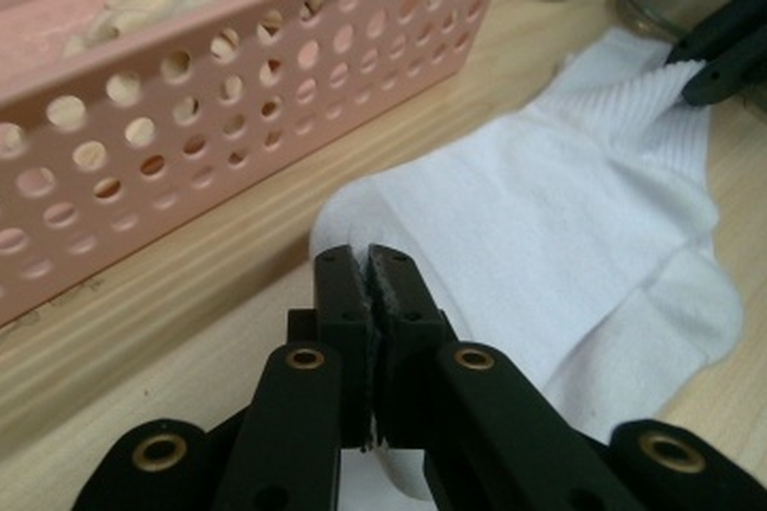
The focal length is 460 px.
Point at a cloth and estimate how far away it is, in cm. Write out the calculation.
Location: (550, 218)
Endpoints: (487, 125), (655, 412)
Span in the image = √((655 - 487)² + (412 - 125)²) = 333 px
Actual span ≈ 12.8 cm
Depth = focal length · actual span / span in the image = 460 · 12.8 / 333 = 17.7 cm
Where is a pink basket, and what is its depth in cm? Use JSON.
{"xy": [22, 192], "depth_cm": 12.0}
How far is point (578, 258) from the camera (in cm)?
17.3
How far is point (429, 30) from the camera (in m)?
0.19
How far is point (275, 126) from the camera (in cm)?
16.8
